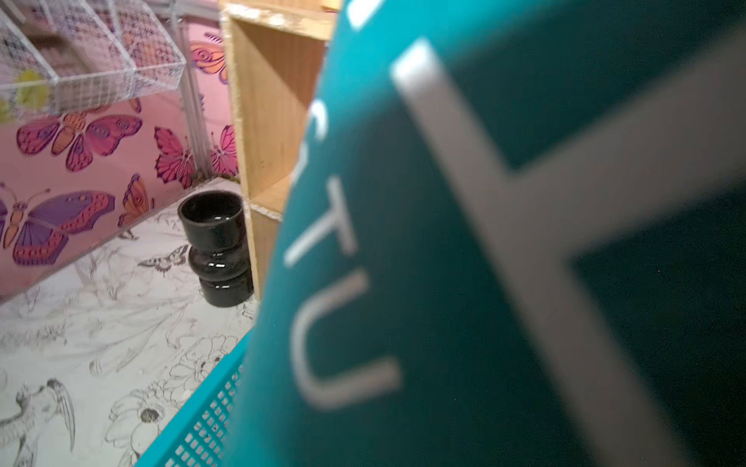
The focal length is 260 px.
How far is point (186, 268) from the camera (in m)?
0.533
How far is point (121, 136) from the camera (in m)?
0.589
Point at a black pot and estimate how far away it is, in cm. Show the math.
Pixel: (211, 213)
Edges: (207, 191), (225, 306)
Size in the image = sqrt((225 - 207)^2 + (306 - 191)^2) = 116 px
Actual size: about 19.2 cm
Distance = focal length * actual size / size in the image = 260 * 19.2 / 116 = 43.0 cm
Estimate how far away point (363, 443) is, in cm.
5.6
